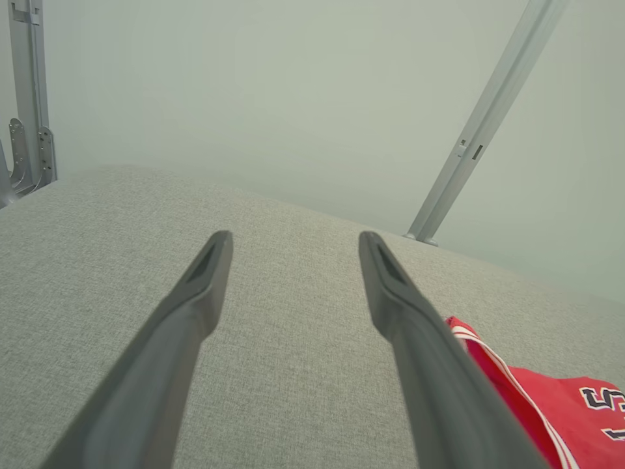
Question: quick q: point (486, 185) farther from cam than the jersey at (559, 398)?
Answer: yep

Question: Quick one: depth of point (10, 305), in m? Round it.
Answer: About 0.22 metres from the camera.

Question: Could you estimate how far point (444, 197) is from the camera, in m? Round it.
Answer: Close to 0.80 metres.

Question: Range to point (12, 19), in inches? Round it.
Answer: Roughly 23 inches.

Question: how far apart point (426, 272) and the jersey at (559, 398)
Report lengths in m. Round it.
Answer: roughly 0.19 metres

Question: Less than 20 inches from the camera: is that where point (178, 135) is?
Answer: nope

